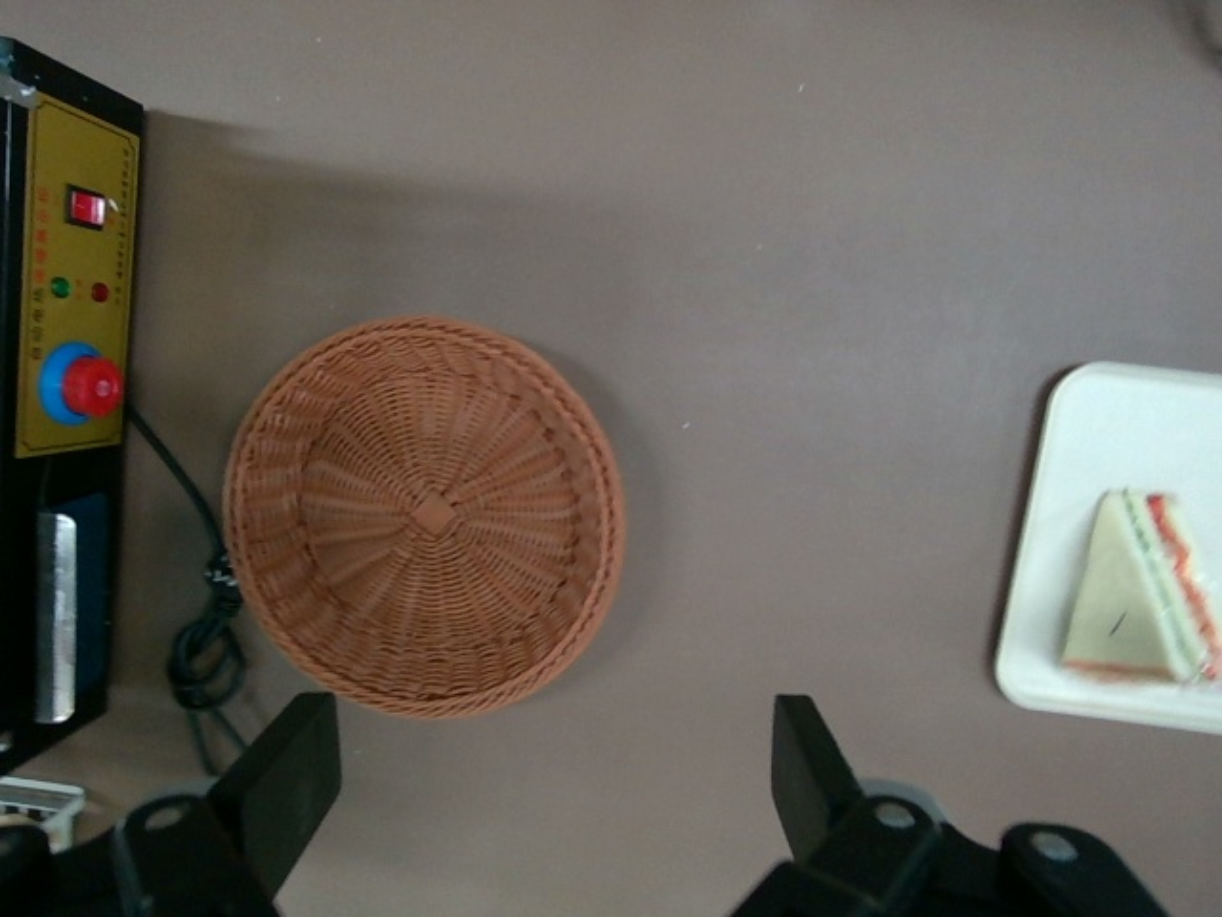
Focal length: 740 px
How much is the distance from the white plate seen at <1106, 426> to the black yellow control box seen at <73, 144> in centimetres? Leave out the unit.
74.3

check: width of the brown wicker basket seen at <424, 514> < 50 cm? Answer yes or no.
Yes

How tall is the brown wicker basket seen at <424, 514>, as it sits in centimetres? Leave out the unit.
5.9

